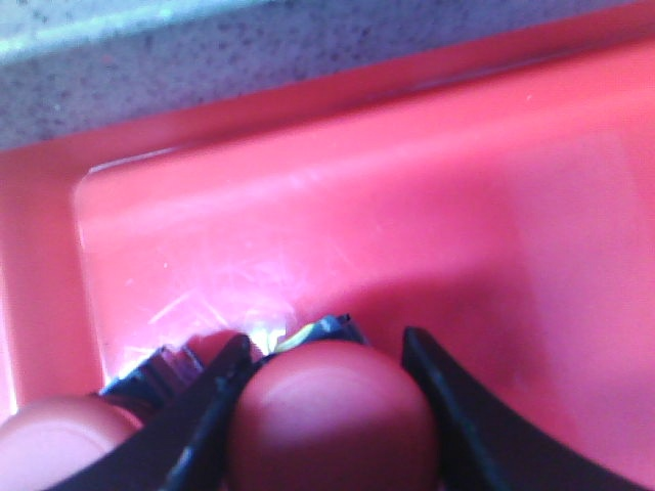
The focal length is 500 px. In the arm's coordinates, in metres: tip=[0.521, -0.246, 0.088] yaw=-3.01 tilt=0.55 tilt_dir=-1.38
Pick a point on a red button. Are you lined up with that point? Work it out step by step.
Red button: pixel (334, 419)
Where the gripper would land: (337, 372)
Offset right in the image ≈ 0.000 m
Offset up in the image ≈ -0.004 m
Image right, in the arm's axes = (cos(yaw), sin(yaw)) = (cos(-3.01), sin(-3.01)) = (-0.991, -0.131)
Image up, in the arm's axes = (-sin(yaw), cos(yaw)) = (0.131, -0.991)
Move = offset right * image right + offset up * image up = 0.000 * (-0.991, -0.131) + (-0.004) * (0.131, -0.991) = (-0.001, 0.004) m
Goal = tip + move = (0.521, -0.246) + (-0.001, 0.004) = (0.520, -0.242) m
Distance to move = sqrt((-0.001)^2 + 0.004^2) = 0.004 m
Lined up (within 0.02 m)? 0.004 < 0.02, so yes
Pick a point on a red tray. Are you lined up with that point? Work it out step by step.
Red tray: pixel (409, 193)
Where the gripper would land: (337, 372)
Offset right in the image ≈ 0.026 m
Offset up in the image ≈ 0.057 m
Image right, in the arm's axes = (cos(yaw), sin(yaw)) = (cos(-3.01), sin(-3.01)) = (-0.991, -0.131)
Image up, in the arm's axes = (-sin(yaw), cos(yaw)) = (0.131, -0.991)
Move = offset right * image right + offset up * image up = 0.026 * (-0.991, -0.131) + 0.057 * (0.131, -0.991) = (-0.018, -0.060) m
Goal = tip + move = (0.521, -0.246) + (-0.018, -0.060) = (0.503, -0.306) m
Distance to move = sqrt((-0.018)^2 + (-0.060)^2) = 0.063 m
Lined up (within 0.02 m)? 0.063 >= 0.02, so no
